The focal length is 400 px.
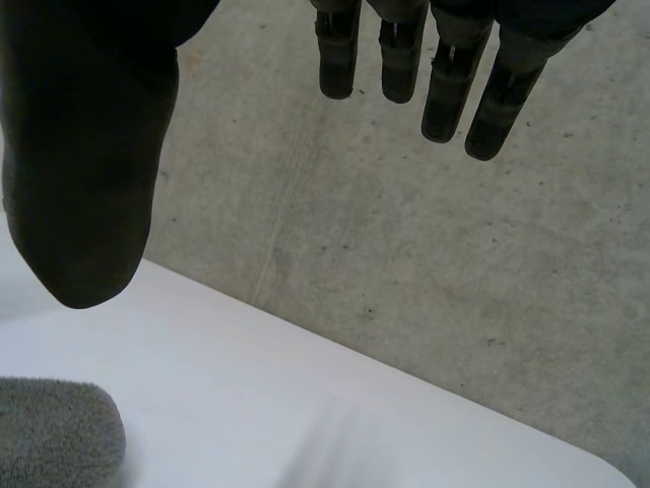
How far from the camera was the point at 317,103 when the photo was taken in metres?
0.689

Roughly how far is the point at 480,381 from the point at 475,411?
0.048 m

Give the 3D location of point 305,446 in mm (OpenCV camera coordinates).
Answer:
(-18, 226, 437)

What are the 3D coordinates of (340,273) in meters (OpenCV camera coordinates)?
(0.034, 0.059, 0.706)

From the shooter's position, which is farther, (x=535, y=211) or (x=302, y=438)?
(x=535, y=211)

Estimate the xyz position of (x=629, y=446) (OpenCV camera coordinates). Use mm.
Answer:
(466, 312, 602)

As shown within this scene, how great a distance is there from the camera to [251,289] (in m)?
0.758

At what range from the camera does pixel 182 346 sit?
549mm

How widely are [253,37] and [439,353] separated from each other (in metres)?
0.639

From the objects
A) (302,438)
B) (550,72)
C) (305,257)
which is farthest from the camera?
(305,257)

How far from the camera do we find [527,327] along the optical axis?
0.628m

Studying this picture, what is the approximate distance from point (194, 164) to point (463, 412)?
639 mm

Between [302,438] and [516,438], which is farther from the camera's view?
[516,438]

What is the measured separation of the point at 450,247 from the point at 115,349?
1.661 feet

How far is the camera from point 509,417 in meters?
0.647

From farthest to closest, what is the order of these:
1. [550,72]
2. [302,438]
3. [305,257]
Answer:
[305,257] → [550,72] → [302,438]

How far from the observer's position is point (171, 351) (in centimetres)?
52.9

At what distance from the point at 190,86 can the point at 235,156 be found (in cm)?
16.1

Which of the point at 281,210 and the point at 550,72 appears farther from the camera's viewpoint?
the point at 281,210

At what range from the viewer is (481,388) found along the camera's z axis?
2.152 feet

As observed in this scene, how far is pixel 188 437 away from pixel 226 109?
0.557 metres

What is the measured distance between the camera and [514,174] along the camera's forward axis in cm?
61.3

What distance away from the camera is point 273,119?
715 millimetres
